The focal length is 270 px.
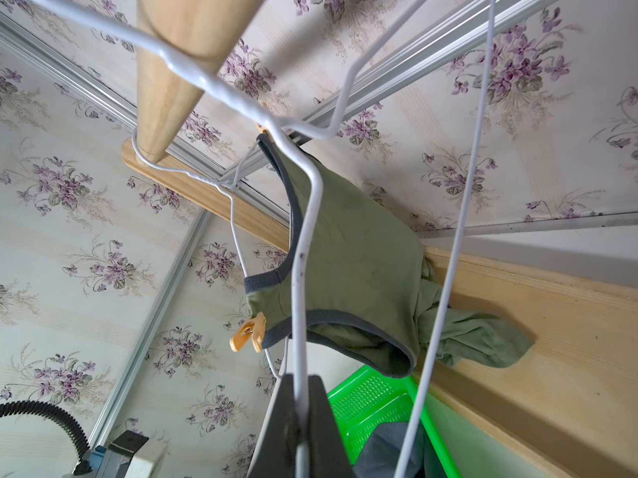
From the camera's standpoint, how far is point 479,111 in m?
0.34

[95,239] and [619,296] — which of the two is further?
[95,239]

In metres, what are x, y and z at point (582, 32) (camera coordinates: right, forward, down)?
(0.267, 0.292, -0.197)

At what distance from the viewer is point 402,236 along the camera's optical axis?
55.7 cm

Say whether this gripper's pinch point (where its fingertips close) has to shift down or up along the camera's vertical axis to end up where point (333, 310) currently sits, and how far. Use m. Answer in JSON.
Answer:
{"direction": "down", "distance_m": 0.045}

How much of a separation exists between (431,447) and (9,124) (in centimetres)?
93.5

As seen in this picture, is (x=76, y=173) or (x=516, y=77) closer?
(x=516, y=77)

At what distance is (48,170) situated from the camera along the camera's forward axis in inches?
20.77

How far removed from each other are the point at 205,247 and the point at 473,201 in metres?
0.66

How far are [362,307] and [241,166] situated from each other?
1.408 ft

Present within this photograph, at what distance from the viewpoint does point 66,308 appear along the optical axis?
0.54 meters

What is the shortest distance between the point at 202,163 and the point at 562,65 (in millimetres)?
707

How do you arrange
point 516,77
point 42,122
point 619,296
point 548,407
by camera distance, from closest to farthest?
point 516,77 → point 619,296 → point 548,407 → point 42,122

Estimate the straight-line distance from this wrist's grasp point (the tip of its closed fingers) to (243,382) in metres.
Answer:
0.81

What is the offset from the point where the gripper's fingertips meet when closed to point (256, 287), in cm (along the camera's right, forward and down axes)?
(-6.5, 20.4, 0.1)

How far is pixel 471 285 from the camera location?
53.2cm

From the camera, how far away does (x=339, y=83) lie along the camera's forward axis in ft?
1.40

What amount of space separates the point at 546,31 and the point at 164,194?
0.75 metres

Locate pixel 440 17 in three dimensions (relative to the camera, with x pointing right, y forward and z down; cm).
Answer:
(13.6, 31.3, -23.4)

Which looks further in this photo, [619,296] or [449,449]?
[449,449]

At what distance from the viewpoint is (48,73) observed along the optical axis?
52.6 cm

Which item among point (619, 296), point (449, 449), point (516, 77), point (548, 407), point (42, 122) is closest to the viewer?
point (516, 77)

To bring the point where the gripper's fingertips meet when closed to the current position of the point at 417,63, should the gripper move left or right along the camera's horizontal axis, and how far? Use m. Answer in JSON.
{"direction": "right", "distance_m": 0.121}

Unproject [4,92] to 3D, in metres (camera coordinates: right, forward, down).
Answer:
(-0.628, 0.490, -0.273)

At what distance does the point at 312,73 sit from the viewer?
425 mm

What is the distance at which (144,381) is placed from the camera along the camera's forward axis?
0.63m

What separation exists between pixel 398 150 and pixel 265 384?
737mm
